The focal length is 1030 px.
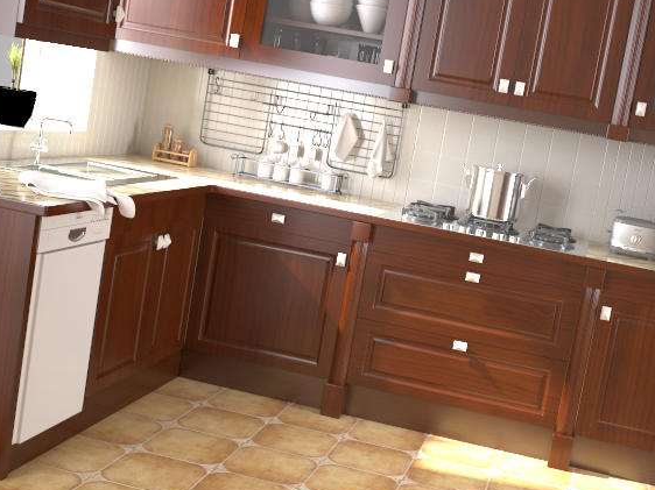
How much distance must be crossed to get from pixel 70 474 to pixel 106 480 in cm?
11

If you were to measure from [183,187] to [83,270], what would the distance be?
68 centimetres

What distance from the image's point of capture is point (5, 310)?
9.83ft

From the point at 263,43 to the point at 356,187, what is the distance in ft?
2.62

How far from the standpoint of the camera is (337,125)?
14.8ft

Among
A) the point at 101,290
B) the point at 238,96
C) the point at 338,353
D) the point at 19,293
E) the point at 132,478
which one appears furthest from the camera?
the point at 238,96

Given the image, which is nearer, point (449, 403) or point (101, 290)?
point (101, 290)

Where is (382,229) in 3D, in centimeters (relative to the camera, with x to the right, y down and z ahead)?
(21, -6, 397)

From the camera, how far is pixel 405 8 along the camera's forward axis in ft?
13.0

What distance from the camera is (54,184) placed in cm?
318

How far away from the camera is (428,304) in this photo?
156 inches

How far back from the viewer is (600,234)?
4.31 metres

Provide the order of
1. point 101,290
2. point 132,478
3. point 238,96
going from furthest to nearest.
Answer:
point 238,96 → point 101,290 → point 132,478

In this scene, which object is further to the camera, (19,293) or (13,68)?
(13,68)

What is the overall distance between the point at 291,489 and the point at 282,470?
0.15 m

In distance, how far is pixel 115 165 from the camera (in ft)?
13.6

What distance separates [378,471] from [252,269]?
1.01 m

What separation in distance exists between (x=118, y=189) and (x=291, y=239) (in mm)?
808

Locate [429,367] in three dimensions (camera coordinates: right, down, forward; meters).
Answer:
(0.40, 0.47, 3.98)

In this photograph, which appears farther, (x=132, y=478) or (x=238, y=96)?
(x=238, y=96)

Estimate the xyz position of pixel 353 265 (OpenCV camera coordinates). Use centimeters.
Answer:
(10, 8, 399)

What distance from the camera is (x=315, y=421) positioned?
3.98 metres

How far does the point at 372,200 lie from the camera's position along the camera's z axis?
4461 mm
